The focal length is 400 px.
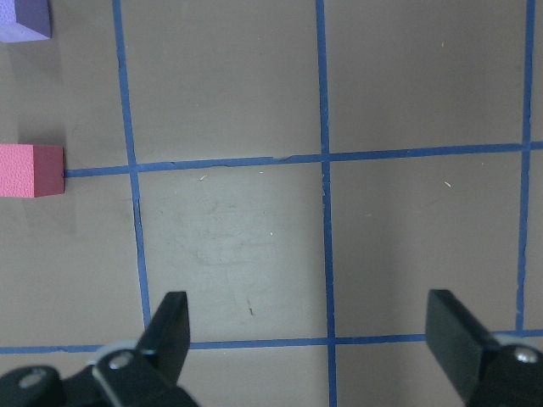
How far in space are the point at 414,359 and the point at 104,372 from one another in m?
0.50

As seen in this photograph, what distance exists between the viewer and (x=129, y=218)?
500 mm

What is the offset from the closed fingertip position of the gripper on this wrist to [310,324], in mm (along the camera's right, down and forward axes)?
(29, 118, 350)

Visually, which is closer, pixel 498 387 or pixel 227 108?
pixel 498 387

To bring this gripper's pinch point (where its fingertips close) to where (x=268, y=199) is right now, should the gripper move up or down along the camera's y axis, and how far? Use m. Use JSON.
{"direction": "up", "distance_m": 0.042}

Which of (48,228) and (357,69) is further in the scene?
(48,228)

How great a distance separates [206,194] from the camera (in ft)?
1.61

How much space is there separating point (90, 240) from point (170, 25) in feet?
0.93

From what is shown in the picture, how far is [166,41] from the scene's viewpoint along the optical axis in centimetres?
47.0

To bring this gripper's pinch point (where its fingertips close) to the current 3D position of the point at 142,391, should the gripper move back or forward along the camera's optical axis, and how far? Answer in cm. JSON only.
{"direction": "back", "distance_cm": 7.7}

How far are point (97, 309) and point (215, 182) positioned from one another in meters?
0.23

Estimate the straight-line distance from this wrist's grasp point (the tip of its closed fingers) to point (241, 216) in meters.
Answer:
0.34

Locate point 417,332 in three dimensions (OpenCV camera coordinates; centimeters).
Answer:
(17.6, 16.7, 50.5)

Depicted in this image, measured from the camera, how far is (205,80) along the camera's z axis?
0.47 metres

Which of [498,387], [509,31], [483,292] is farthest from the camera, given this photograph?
[483,292]

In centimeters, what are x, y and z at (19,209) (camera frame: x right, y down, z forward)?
(-33.0, 1.0, 50.3)

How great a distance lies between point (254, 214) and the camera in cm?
49.3

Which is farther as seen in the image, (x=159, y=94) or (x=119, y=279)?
(x=119, y=279)

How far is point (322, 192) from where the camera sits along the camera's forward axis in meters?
0.49

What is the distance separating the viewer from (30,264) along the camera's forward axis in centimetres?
51.2

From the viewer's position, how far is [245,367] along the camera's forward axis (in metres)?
0.52

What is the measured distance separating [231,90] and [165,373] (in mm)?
407

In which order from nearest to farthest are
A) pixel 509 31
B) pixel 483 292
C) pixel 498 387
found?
1. pixel 498 387
2. pixel 509 31
3. pixel 483 292

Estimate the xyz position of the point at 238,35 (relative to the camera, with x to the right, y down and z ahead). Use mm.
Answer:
(-47, -197, 466)

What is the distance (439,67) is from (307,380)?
42.2cm

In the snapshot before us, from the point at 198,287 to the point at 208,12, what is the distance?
33.5 centimetres

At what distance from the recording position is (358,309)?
1.655 ft
